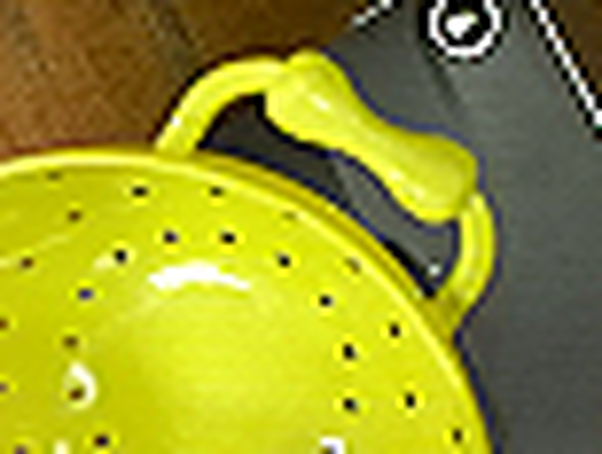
Query: What's the camera's distance to the yellow-green perforated bowl at column 121, row 379, in cm? Roughly is fine.
Result: 16 cm
Query: Checking: how far is the point at column 222, row 50 from my camera right now, in cm? Roughly is fine.
Result: 101 cm
Query: Report the depth value at the point at column 160, row 395. [cm] Roughly is fine.
Result: 16 cm
Query: So how far away from us is the point at column 582, row 105 in this picture, in cm? Roughly is fine.
Result: 50 cm
